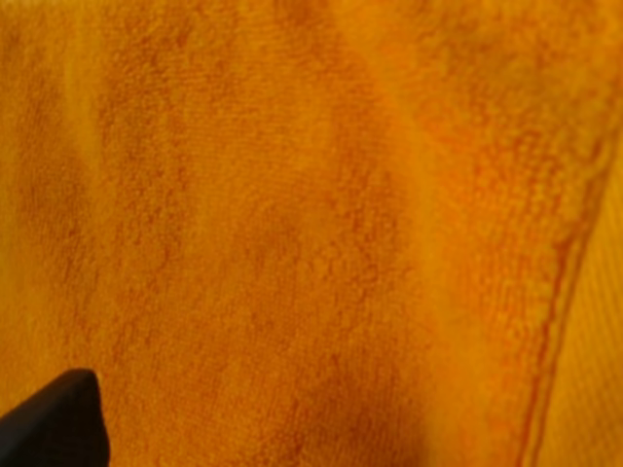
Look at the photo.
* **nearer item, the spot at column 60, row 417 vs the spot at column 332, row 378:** the spot at column 60, row 417
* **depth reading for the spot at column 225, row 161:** 6 inches
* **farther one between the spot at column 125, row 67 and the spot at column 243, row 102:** the spot at column 125, row 67
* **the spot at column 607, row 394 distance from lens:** 4 inches
